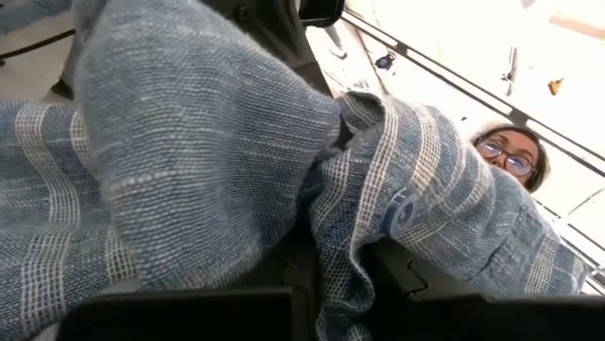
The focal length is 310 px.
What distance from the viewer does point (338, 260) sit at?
8.0 centimetres

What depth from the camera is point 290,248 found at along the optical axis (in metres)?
0.080

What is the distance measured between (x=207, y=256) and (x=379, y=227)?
1.83 inches

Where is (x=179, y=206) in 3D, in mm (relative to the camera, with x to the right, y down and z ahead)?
(-30, 8, 72)

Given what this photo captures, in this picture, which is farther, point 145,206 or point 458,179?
point 458,179

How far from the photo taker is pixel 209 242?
77mm

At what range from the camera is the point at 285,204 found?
0.089 metres

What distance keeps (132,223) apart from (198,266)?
0.018 meters

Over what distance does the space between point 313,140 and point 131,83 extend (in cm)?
4.6

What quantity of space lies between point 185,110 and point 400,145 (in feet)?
0.192

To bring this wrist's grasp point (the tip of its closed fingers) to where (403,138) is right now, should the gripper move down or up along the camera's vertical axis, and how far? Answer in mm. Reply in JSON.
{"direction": "up", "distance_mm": 29}

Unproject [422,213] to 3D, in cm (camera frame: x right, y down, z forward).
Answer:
(3.7, 1.3, 9.7)

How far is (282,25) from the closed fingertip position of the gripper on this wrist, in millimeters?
75

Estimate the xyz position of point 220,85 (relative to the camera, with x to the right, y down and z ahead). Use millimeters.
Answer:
(-21, -22, 76)

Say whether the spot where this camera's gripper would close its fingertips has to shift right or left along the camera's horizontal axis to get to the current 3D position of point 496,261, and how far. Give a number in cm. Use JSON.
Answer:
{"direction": "right", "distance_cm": 6.2}

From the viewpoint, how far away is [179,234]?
0.072m

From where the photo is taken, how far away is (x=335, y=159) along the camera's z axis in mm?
85

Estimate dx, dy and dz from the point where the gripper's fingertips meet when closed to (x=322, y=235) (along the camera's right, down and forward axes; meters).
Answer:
(-0.005, -0.003, -0.028)

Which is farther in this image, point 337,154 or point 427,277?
point 337,154

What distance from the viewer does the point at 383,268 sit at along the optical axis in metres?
0.069

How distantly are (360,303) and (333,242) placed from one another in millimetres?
17

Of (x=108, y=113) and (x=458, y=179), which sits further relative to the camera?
(x=458, y=179)

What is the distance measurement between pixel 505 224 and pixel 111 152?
0.430ft

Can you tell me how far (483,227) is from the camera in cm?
11.1

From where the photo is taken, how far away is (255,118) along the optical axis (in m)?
0.083
